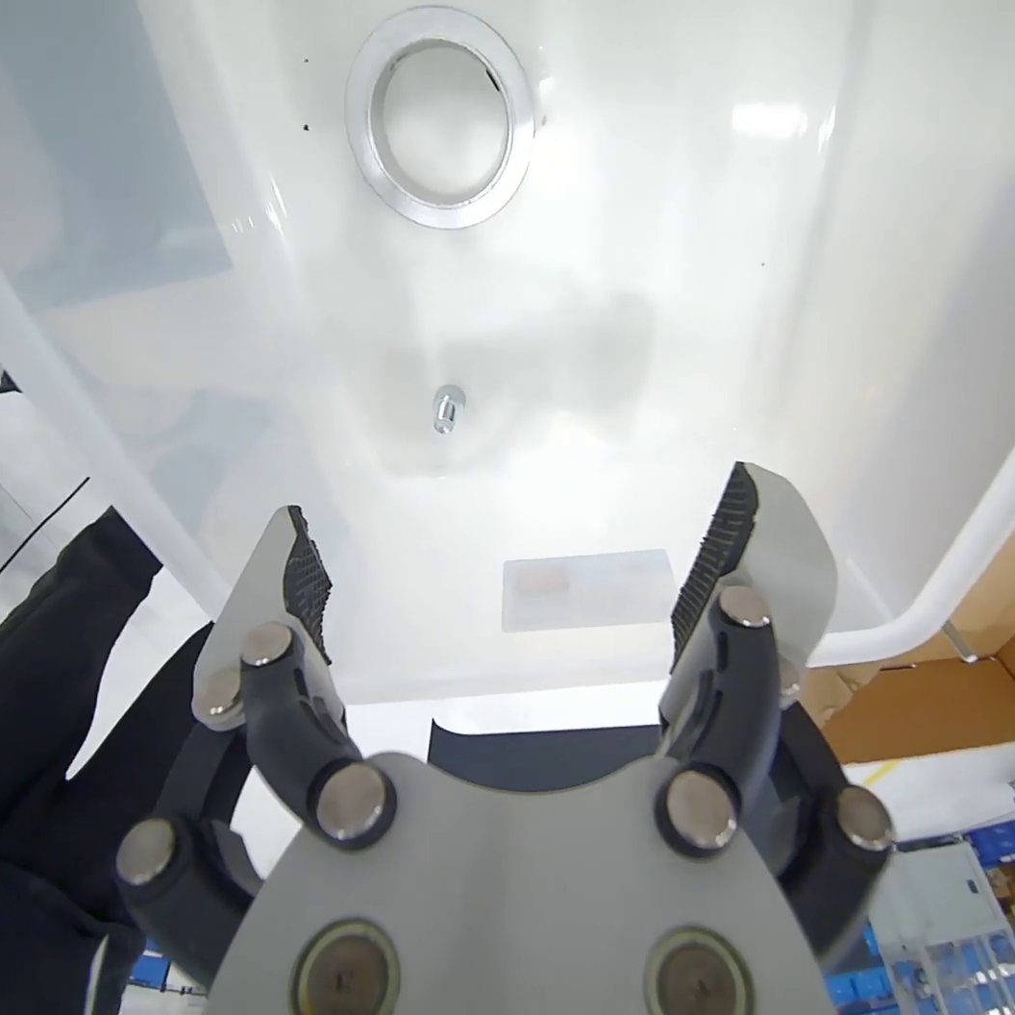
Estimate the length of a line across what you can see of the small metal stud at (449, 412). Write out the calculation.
Actual size ≈ 1.9 cm
Opposite edges: (449, 384), (449, 433)
Size in the image = 433 - 384 = 49 px
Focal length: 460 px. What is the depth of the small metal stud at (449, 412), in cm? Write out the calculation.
Depth = focal length * actual size / size in the image = 460 * 1.9 / 49 = 17.8 cm
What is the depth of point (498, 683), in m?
0.145
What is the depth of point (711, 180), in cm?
13.8
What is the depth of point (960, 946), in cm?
347.1
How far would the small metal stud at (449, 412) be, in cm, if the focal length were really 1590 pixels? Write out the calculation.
Depth = focal length * actual size / size in the image = 1590 * 1.9 / 49 = 61.7 cm
